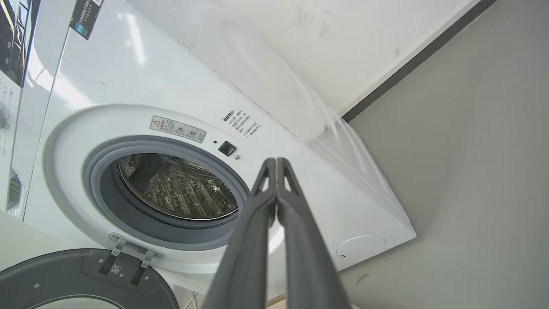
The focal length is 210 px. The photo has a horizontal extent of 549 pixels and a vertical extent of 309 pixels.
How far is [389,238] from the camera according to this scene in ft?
1.57

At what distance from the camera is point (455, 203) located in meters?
0.47

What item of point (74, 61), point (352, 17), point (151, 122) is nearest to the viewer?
point (74, 61)

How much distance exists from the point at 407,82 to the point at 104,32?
0.94 metres

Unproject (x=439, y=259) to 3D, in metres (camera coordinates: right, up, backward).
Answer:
(0.351, -0.229, -0.434)

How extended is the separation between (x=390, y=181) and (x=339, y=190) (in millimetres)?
355

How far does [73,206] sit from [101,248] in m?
0.13

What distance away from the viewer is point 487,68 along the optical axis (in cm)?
58.3

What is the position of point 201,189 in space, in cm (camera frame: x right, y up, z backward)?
(-28.6, -14.8, -83.8)

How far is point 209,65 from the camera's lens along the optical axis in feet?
0.86

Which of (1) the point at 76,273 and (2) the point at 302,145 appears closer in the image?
(2) the point at 302,145

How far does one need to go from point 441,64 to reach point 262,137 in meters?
0.80

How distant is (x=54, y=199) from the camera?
16.29 inches

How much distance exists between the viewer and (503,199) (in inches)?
15.88

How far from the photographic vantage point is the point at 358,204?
0.41 meters

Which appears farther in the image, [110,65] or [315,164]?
[315,164]

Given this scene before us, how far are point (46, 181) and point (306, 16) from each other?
849mm

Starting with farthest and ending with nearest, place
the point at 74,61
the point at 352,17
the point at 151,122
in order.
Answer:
1. the point at 352,17
2. the point at 151,122
3. the point at 74,61

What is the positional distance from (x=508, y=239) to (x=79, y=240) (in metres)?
0.92

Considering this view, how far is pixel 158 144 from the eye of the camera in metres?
0.35

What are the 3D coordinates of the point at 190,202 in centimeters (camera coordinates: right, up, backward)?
(-30.3, -18.3, -76.8)

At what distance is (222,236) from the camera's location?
51.4 centimetres

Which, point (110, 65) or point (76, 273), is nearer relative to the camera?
point (110, 65)
